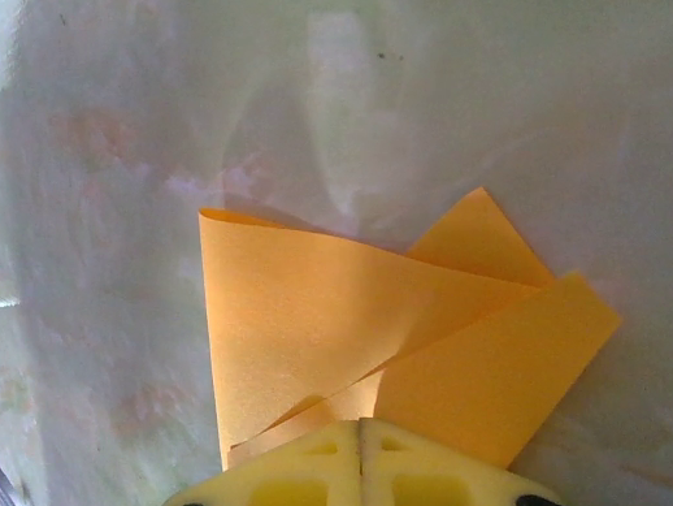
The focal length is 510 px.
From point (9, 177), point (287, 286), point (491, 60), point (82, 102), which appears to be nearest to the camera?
point (491, 60)

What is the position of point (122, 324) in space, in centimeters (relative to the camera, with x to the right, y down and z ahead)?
(-7.2, 2.4, 17.2)

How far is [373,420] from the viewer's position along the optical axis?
88 millimetres

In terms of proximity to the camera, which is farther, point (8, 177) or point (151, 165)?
point (8, 177)

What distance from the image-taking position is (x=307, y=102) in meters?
0.086

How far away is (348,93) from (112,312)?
133 mm

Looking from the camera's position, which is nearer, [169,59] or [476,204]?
[476,204]

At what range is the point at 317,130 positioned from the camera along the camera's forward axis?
86mm

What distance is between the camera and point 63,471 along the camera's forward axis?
294mm

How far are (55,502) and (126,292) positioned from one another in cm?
25.4

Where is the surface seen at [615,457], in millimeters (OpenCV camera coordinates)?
(35, 26, 63)

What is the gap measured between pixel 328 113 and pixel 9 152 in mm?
197

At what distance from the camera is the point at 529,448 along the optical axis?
0.071m

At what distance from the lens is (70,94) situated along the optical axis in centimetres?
15.8

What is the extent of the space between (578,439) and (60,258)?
20.0cm

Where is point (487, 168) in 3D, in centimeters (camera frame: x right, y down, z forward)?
(2.0, -1.1, 6.6)

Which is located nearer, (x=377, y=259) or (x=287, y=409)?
(x=377, y=259)

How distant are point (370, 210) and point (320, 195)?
1.2cm

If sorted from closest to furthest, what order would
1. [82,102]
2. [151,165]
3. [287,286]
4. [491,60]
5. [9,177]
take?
[491,60] → [287,286] → [151,165] → [82,102] → [9,177]

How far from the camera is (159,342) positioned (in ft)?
0.503

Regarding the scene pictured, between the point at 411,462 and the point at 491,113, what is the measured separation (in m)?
0.050

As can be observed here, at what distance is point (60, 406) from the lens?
0.855ft

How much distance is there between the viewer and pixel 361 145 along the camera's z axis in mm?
80
